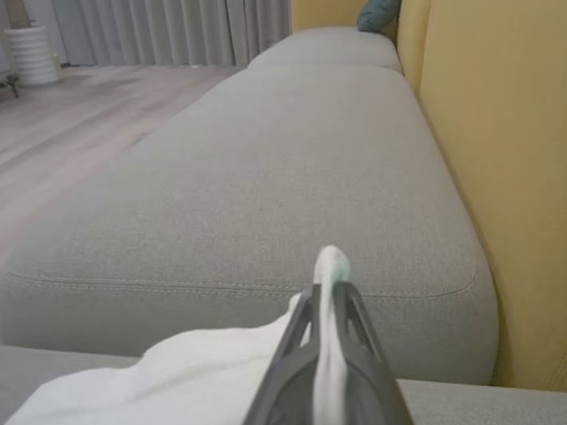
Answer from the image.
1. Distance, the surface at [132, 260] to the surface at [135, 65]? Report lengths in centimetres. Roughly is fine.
Looks like 368 centimetres.
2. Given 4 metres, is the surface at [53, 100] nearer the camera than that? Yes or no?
yes
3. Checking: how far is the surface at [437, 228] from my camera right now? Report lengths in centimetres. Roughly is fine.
Close to 43 centimetres.
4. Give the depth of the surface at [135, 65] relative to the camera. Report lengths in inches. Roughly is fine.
145 inches from the camera.
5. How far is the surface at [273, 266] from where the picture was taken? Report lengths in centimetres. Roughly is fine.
Close to 39 centimetres.
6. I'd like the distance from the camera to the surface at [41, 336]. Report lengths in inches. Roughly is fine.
About 16 inches.
